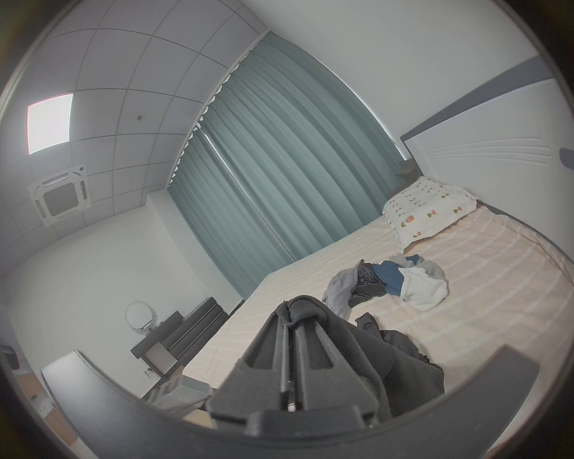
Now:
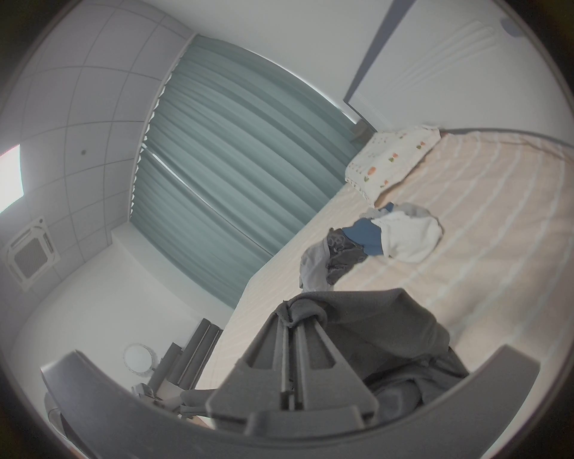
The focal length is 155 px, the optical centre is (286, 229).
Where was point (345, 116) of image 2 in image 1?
[397, 150]
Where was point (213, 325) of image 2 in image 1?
[218, 305]
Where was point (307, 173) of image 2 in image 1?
[348, 193]
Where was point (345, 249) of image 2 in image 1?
[370, 282]
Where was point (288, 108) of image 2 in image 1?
[346, 128]
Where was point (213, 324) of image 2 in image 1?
[218, 305]
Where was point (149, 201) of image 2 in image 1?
[190, 177]
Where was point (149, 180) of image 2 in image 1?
[196, 158]
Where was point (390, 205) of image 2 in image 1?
[416, 257]
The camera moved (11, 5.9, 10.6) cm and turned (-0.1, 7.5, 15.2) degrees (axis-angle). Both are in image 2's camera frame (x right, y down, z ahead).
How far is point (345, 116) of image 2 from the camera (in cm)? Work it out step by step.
In image 1: (397, 150)
Lens distortion: too large to triangulate
Depth by eye ≈ 119.1 cm
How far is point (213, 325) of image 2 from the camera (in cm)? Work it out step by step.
In image 1: (218, 305)
Lens distortion: too large to triangulate
Depth by eye ≈ 227.4 cm
